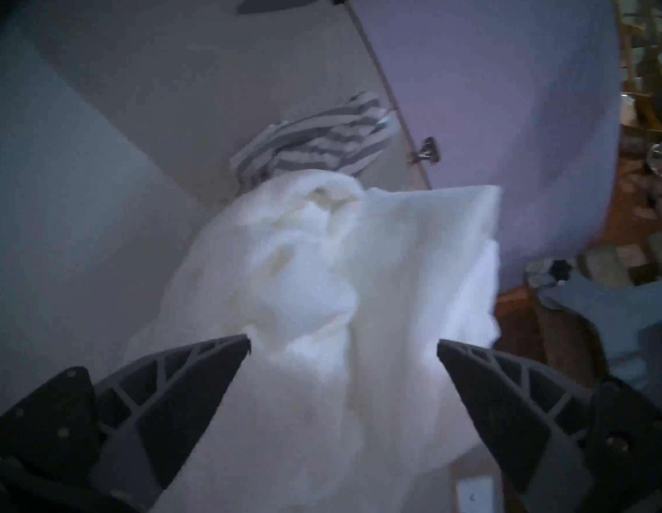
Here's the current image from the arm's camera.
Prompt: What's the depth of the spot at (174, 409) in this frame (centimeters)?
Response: 6.9 centimeters

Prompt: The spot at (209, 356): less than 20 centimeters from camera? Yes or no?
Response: Yes

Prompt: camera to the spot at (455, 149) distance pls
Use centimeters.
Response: 56.5 centimeters

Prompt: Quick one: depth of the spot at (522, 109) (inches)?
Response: 19.2 inches

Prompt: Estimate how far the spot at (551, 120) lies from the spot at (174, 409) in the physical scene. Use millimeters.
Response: 728 millimeters

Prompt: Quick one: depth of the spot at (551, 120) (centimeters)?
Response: 49.7 centimeters

